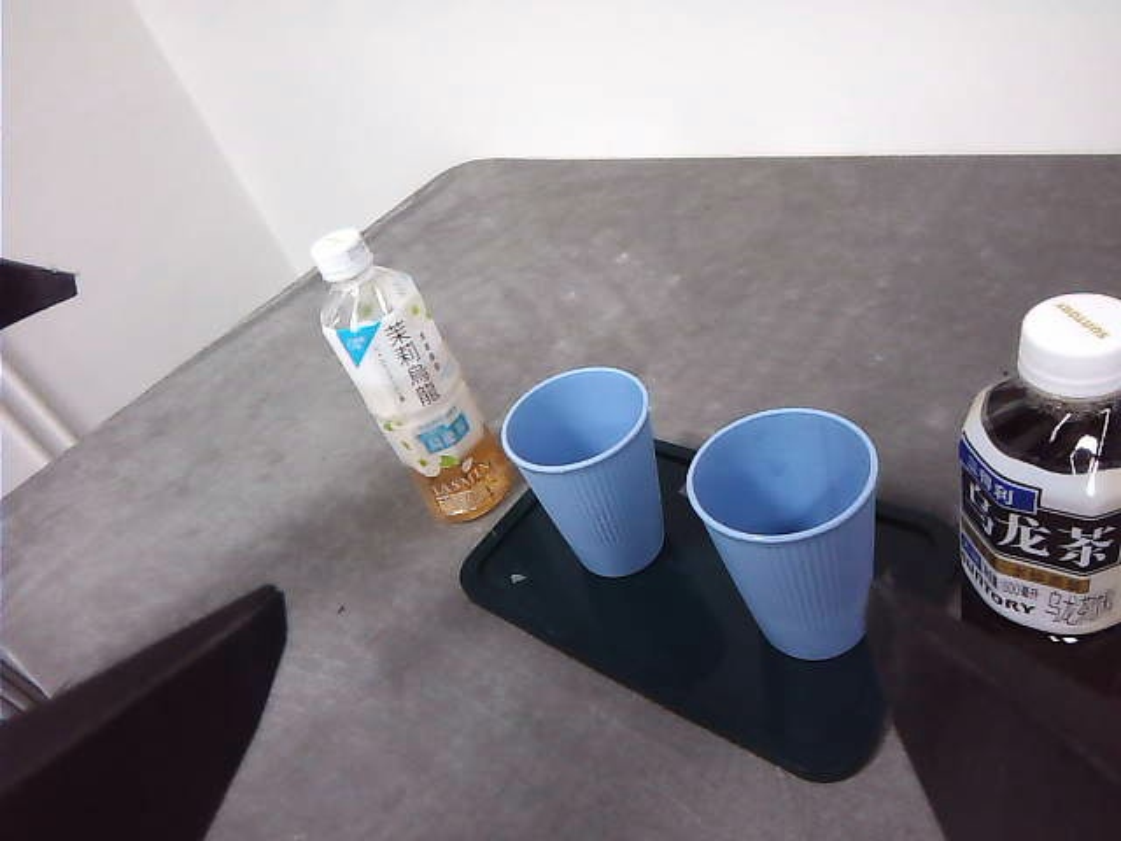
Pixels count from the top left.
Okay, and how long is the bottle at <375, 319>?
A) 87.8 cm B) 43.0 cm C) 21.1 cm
C
